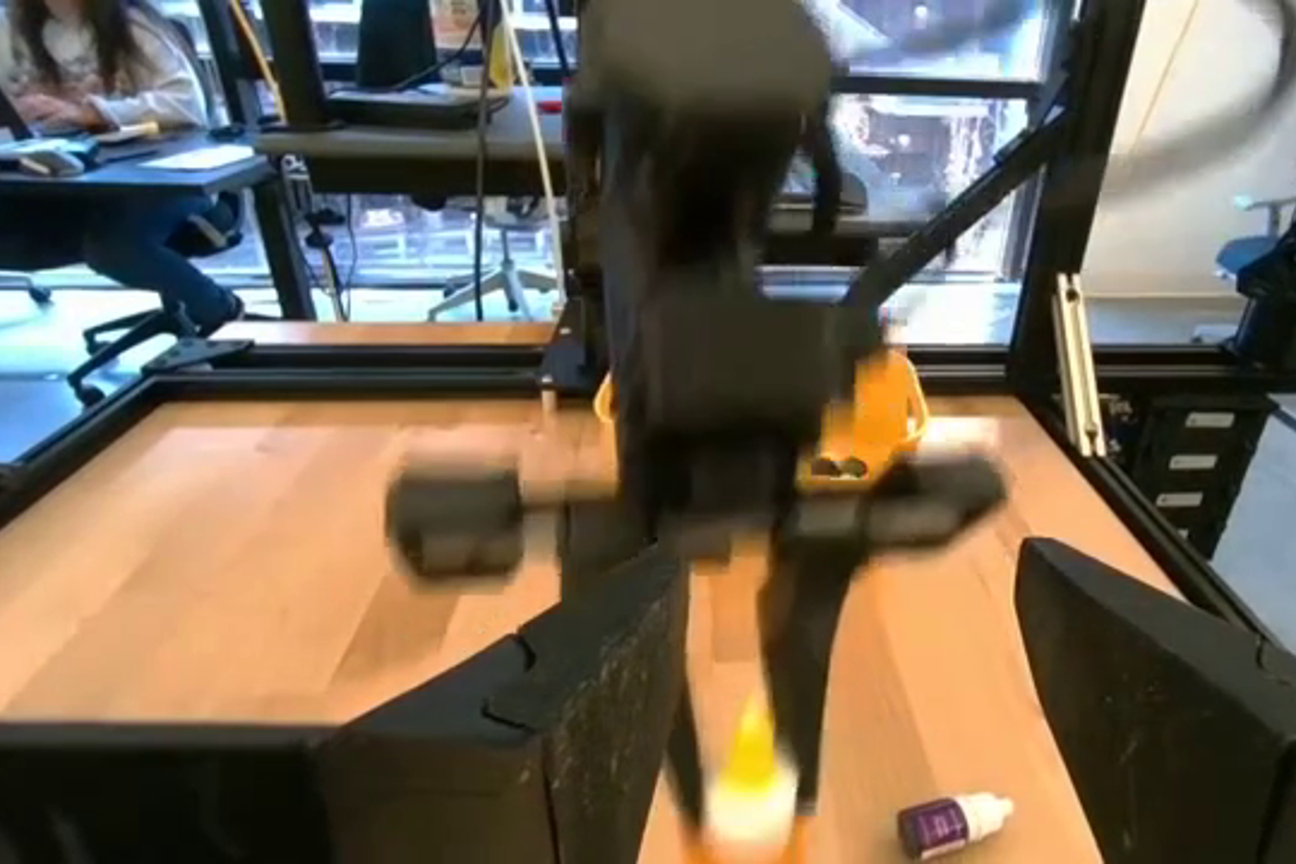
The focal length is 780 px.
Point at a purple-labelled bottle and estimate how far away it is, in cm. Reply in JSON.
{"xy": [949, 824], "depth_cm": 31.2}
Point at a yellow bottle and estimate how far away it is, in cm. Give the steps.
Position in the image: (750, 800)
Edge pixels: (716, 781), (795, 781)
Apparent size = 795 − 716 = 79 px
Real size ≈ 2.2 cm
Depth = focal length × real size / apparent size = 780 × 2.2 / 79 = 21.7 cm
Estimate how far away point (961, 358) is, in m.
0.713
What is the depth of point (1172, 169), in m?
2.918
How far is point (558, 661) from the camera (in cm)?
6.9
